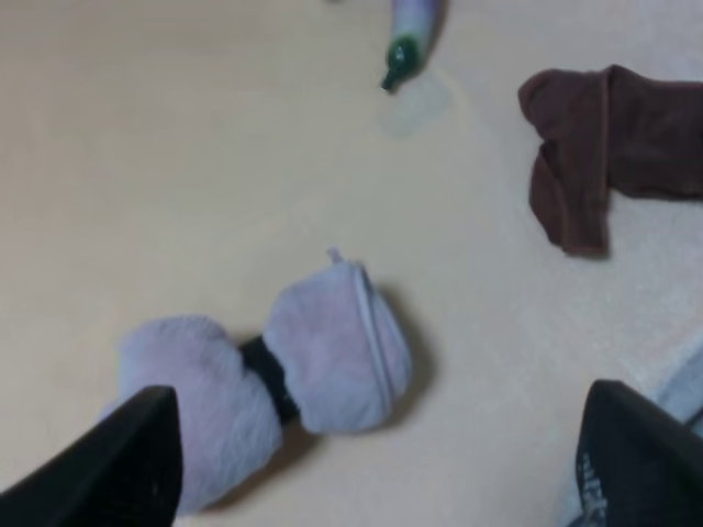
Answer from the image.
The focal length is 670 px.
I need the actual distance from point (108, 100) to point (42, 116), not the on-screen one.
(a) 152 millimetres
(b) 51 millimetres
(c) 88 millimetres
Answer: (b) 51 millimetres
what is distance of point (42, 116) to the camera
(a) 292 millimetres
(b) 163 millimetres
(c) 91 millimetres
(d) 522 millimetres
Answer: (d) 522 millimetres
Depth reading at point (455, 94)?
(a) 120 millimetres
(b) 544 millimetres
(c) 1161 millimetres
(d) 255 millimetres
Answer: (b) 544 millimetres
